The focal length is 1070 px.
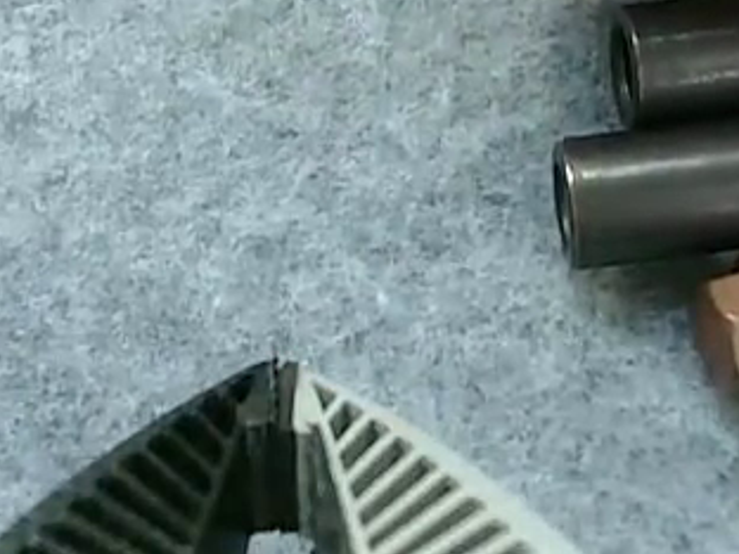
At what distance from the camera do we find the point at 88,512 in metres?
0.100

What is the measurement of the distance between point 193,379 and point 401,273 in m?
0.032

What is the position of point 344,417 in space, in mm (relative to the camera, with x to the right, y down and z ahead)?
(-3, 15, 118)

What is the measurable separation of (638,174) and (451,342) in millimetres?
33

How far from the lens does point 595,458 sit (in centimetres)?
14.3

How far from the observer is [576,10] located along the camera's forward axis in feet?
0.496

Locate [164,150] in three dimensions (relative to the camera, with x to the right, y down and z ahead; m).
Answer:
(-0.029, -0.018, 0.151)

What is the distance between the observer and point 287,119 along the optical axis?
151mm

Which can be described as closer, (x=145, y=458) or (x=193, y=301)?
(x=145, y=458)

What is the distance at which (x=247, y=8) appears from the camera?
153 millimetres

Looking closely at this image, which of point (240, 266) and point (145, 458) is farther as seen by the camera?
point (240, 266)

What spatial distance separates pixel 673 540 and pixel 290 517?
5.2cm

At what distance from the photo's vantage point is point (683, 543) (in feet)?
0.461

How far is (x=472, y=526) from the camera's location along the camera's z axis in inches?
3.94

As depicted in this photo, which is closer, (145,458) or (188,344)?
(145,458)

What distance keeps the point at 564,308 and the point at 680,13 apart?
0.041m

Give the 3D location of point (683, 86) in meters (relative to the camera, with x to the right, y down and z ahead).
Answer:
(0.040, -0.024, 0.137)

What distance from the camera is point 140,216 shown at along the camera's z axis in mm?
150

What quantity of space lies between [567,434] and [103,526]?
0.220ft

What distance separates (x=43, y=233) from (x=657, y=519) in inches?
3.59

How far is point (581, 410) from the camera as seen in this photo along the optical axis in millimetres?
144
